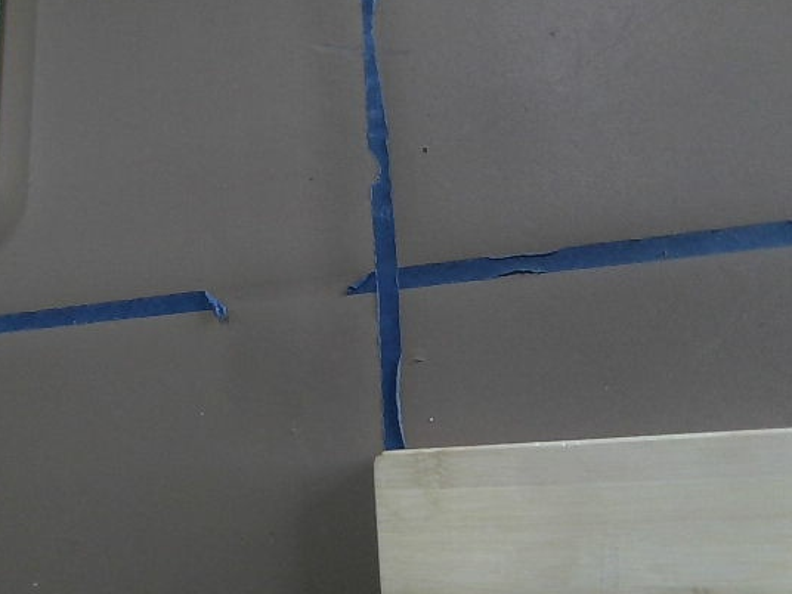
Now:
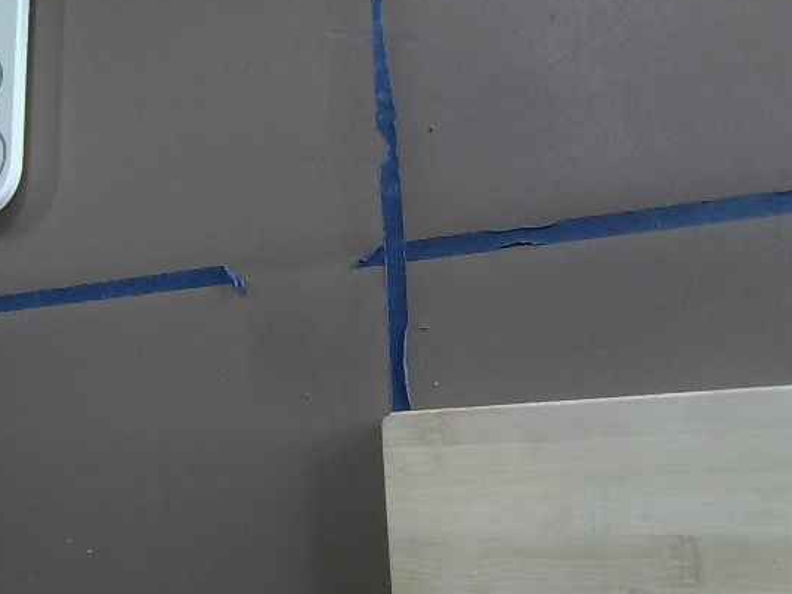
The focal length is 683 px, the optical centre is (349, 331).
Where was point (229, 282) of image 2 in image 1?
[210, 309]
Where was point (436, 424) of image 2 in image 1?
[432, 465]
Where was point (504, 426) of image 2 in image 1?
[505, 467]
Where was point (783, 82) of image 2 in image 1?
out of view
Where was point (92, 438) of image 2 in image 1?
[60, 474]
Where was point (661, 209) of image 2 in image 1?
[668, 237]
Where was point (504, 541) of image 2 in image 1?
[506, 592]
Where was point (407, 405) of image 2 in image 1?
[400, 443]
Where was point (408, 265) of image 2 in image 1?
[401, 292]
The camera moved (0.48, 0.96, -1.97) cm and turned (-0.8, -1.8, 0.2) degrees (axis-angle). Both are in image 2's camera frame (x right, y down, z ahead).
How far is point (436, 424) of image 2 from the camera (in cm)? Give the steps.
In image 1: (432, 465)
Lens distortion: small
With the camera's turn undone = (432, 465) rotated by (0.8, 1.8, -0.2) degrees = (454, 455)
Disparity in y = 455 - 424 = 31 px
Pixels from centre = 455 - 331 = 124 px
Depth = (focal length * move down - pixels from centre * move ahead) / disparity = (683 * 0.96 - 124 * (-1.97)) / 31 = (655.68 - (-244.28)) / 31 = 899.96 / 31 = 29.0 cm
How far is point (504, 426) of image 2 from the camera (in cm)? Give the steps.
In image 1: (505, 467)
Lens distortion: small
With the camera's turn undone = (505, 467) rotated by (0.8, 1.8, -0.2) degrees = (528, 458)
Disparity in y = 458 - 426 = 32 px
Pixels from centre = 458 - 331 = 127 px
Depth = (focal length * move down - pixels from centre * move ahead) / disparity = (683 * 0.96 - 127 * (-1.97)) / 32 = (655.68 - (-250.19)) / 32 = 905.87 / 32 = 28.3 cm
